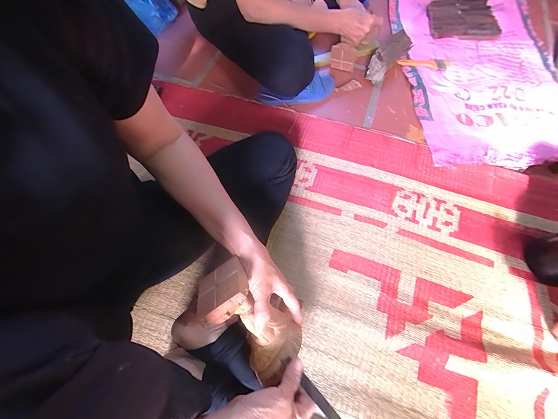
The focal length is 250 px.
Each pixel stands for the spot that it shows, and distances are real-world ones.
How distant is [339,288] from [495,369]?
28.3 cm

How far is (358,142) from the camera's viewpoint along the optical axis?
0.656 meters

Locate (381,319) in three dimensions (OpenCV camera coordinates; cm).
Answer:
(19.3, 20.6, 47.4)

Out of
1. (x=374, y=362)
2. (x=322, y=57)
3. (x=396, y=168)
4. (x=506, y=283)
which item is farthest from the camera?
(x=322, y=57)

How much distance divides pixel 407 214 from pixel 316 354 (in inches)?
13.95

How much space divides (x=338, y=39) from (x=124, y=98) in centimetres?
72.6

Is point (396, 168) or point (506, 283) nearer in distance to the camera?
point (506, 283)

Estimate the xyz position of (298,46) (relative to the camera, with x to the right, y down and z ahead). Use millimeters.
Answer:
(46, -374, 581)

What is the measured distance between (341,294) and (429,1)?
3.484ft

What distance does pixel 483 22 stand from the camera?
0.821 m

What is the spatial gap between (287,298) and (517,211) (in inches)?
22.32

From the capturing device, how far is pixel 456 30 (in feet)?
2.773

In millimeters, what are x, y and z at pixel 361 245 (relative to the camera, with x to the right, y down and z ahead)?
(177, 78, 544)

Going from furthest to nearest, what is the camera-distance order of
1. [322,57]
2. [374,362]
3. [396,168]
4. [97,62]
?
[322,57]
[396,168]
[374,362]
[97,62]

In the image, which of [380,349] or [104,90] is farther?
[380,349]

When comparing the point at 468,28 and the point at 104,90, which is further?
the point at 468,28

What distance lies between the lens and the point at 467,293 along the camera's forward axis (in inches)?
19.63

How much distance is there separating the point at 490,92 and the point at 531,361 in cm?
65.8

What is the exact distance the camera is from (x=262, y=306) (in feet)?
1.123

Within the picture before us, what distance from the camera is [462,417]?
41.5 cm

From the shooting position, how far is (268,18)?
2.029 feet

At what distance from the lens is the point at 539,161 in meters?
0.606

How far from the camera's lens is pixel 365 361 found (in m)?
0.451
